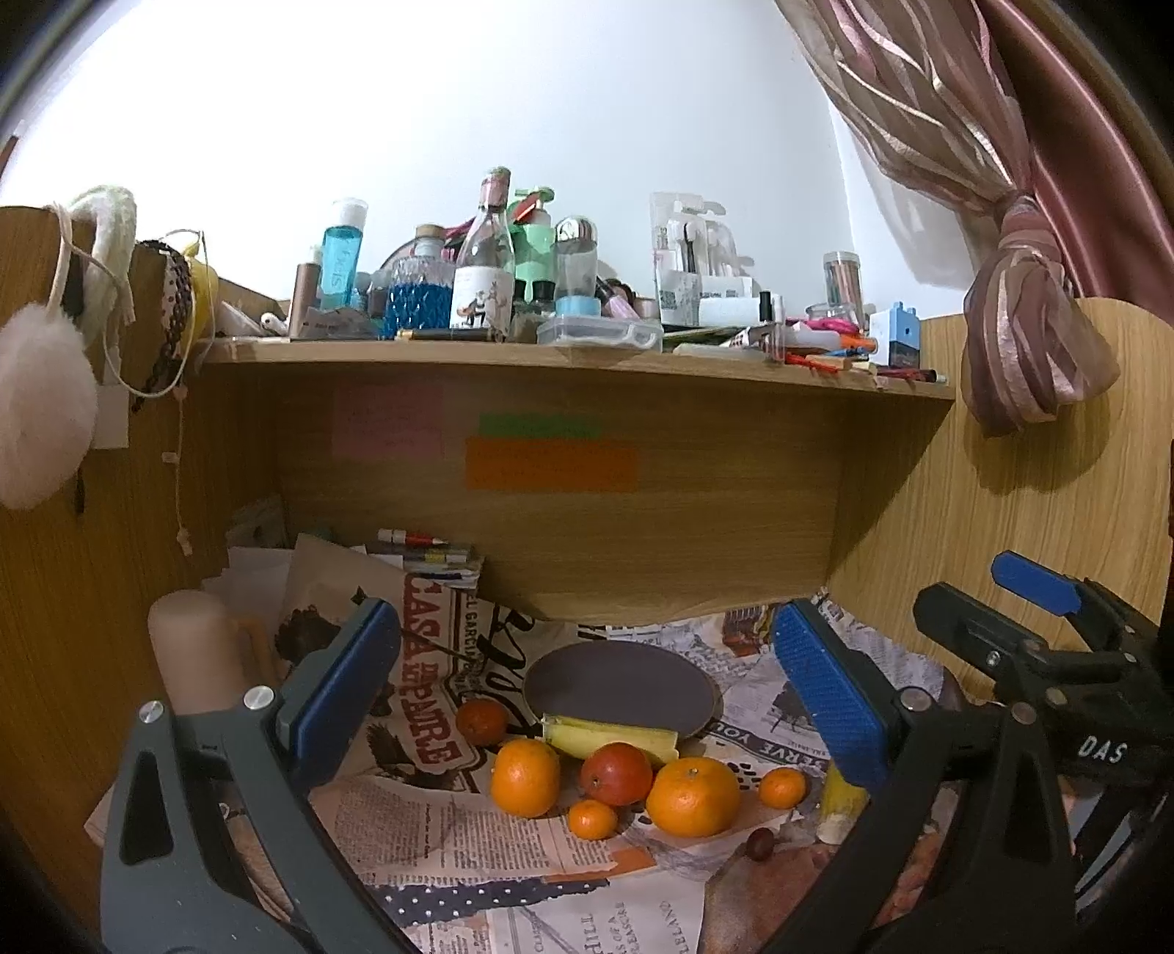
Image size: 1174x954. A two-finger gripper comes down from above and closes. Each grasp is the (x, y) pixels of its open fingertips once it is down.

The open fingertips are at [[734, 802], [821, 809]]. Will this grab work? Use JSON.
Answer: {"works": false, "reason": "blocked"}

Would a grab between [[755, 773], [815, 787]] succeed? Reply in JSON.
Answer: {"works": false, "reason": "slips"}

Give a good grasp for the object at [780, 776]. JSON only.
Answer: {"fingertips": [[743, 788], [813, 806]]}

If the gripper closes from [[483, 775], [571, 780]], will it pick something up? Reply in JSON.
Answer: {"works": true}

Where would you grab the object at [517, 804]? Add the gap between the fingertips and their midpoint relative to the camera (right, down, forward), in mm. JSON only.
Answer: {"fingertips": [[478, 803], [570, 767]], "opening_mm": 78, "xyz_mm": [-44, 223, 266]}

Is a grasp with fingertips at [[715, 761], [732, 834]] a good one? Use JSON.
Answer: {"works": false, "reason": "slips"}

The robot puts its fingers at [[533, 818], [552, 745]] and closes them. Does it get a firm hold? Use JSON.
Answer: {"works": false, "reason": "misses"}

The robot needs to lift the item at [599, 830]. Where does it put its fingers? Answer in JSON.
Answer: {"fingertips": [[630, 816], [661, 762]]}

